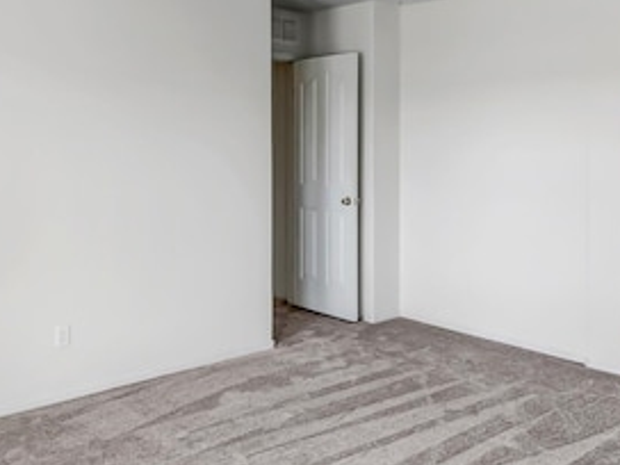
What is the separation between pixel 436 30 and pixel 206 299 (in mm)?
2574

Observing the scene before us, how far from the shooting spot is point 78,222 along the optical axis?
393 centimetres

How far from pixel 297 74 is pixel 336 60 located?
48 cm

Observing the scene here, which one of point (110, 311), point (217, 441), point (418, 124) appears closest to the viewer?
point (217, 441)

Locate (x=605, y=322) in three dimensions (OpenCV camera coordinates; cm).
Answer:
(180, 54, 421)

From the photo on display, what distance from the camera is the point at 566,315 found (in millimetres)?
4481

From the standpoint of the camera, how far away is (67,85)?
3791 millimetres

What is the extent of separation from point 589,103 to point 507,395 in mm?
1828

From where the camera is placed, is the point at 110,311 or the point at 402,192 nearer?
the point at 110,311

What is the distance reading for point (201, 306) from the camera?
4463 mm

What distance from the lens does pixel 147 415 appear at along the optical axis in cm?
372

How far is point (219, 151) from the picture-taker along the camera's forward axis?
14.5 feet

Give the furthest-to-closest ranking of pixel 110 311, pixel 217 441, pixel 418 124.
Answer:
pixel 418 124, pixel 110 311, pixel 217 441

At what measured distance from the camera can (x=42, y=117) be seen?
12.2 ft

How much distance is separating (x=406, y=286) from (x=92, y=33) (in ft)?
9.90

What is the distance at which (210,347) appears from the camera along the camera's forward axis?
4.53 metres

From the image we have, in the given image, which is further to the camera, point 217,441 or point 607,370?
point 607,370

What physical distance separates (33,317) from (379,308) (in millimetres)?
2540

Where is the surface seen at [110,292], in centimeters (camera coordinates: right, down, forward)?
(-111, 32, 409)

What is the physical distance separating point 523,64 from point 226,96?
1.99 m

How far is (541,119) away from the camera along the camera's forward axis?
4476 mm

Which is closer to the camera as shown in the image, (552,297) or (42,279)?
(42,279)

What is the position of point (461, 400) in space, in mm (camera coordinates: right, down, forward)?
(821, 880, 3808)
